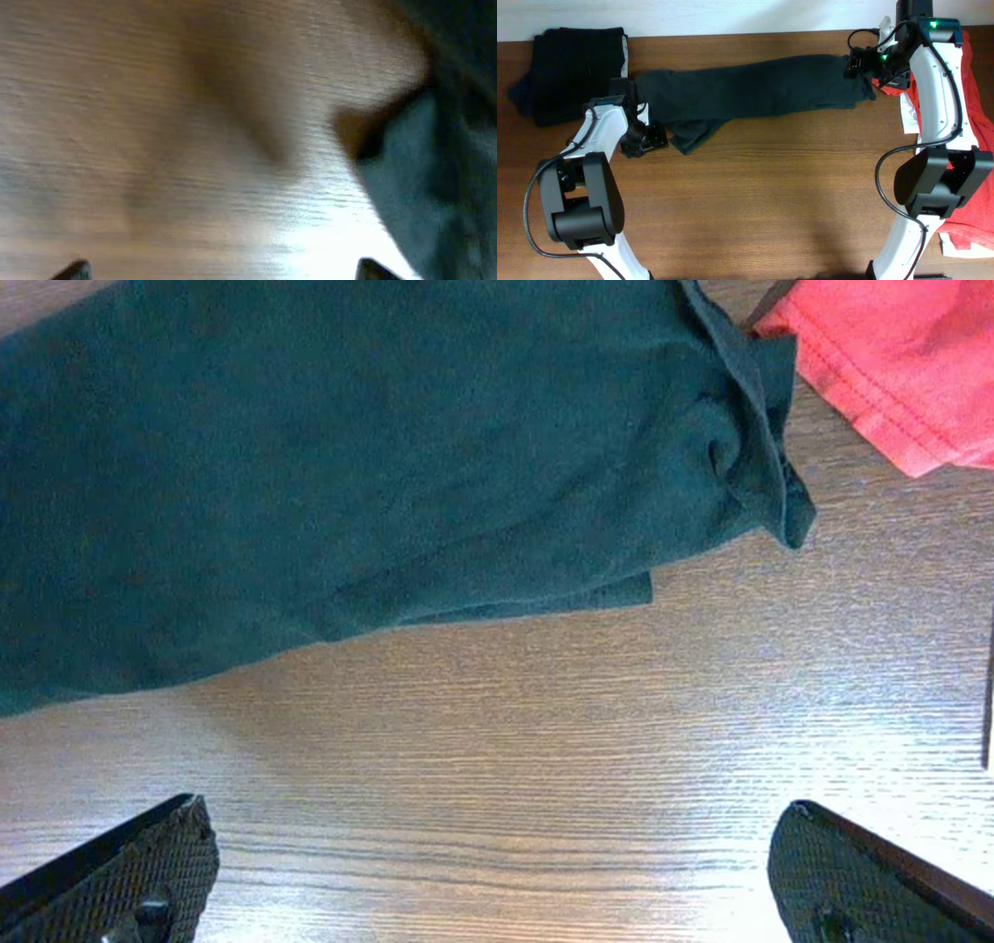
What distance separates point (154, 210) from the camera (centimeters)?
The depth is 10.7 centimetres.
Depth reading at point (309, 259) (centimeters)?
The depth is 12.3 centimetres.
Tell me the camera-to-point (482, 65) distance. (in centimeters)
It's 10.9 centimetres away.
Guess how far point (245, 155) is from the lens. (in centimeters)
Somewhere near 10.5 centimetres.
